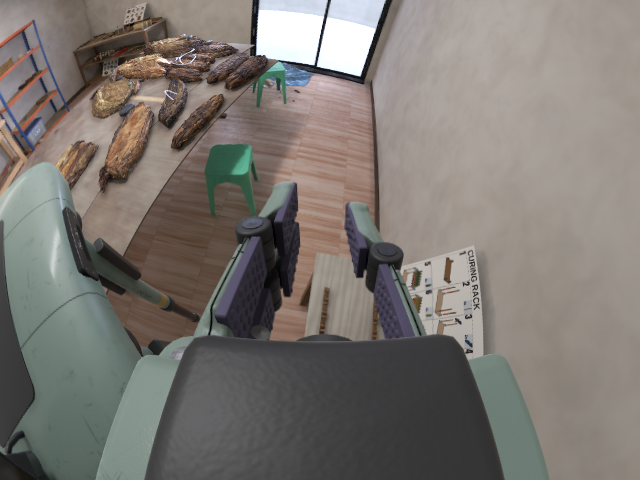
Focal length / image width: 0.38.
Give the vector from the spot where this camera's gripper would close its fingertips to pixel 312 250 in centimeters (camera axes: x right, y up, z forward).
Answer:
(-5.3, -7.7, 152.5)

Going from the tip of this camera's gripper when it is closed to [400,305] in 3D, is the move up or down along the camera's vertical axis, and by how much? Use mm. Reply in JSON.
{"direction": "down", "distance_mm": 27}

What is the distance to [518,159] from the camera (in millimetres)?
519

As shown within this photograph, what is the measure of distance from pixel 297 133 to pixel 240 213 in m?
1.033

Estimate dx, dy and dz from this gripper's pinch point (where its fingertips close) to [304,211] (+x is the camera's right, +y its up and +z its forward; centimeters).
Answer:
(-11.6, 20.7, 165.5)

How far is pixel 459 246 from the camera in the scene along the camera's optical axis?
78.6 centimetres

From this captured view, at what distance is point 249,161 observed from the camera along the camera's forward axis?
1.386 metres

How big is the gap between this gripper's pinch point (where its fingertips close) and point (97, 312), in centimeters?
22.0

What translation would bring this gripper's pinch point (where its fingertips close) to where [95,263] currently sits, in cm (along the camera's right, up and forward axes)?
(-42.1, -4.9, 17.9)

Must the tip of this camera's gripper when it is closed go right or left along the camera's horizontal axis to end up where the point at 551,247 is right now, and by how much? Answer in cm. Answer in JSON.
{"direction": "right", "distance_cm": 55.2}

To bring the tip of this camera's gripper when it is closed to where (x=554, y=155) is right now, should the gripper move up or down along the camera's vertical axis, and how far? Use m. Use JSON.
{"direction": "up", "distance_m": 0.211}

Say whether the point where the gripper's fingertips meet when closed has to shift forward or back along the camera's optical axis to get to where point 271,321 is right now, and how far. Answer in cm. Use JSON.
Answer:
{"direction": "back", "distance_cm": 3.3}

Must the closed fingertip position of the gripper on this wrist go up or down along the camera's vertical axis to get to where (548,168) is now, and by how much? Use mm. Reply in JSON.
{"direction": "up", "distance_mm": 180}

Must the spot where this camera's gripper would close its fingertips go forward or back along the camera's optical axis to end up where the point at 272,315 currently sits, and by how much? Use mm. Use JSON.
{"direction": "back", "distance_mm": 30}

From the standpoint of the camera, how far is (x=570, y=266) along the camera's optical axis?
32.4 centimetres

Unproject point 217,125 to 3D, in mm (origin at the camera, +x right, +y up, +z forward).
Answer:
(-1021, 1140, 2073)

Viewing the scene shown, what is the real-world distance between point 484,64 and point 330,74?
110.90 inches

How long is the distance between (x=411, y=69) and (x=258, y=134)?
57.97 inches

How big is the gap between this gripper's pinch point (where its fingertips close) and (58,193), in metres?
0.361

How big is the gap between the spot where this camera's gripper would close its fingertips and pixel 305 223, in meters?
1.618
